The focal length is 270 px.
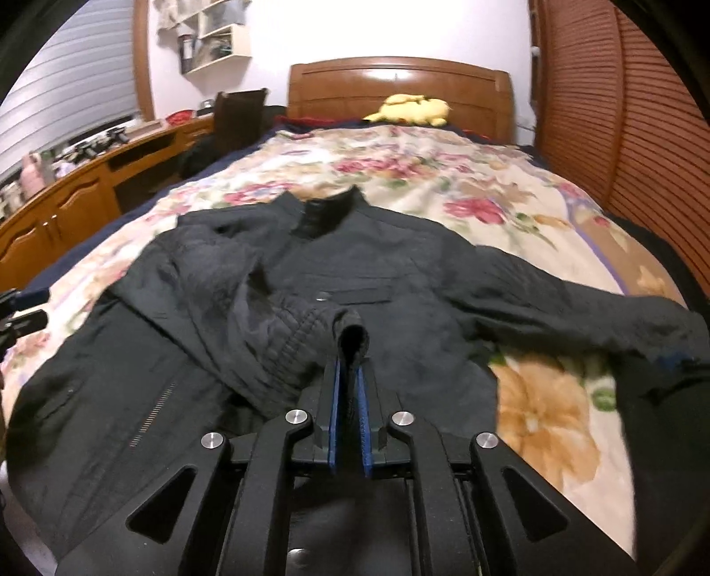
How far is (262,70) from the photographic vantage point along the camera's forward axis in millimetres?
1470

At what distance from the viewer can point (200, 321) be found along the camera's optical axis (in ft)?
0.817

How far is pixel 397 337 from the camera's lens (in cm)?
24.3

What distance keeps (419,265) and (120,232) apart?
756 mm

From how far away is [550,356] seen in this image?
0.726 ft

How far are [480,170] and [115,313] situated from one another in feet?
3.215

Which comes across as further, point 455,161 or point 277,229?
point 455,161

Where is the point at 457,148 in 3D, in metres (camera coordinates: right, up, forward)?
(0.497, 0.659, 1.036)

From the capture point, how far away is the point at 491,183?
62.3 cm

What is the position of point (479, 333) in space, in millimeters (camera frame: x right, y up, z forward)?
(121, -36, 227)

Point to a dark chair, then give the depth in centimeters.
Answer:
(240, 115), 114.8 centimeters

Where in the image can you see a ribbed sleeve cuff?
[354,337]

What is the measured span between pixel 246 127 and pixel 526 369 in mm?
1617

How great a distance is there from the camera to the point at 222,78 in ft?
5.033

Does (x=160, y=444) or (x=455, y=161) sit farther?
(x=455, y=161)

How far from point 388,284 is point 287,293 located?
0.382ft

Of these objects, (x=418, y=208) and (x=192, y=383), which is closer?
(x=192, y=383)

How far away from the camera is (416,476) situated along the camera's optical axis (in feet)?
0.173

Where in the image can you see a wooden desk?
(80, 200)

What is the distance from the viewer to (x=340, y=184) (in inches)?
23.90
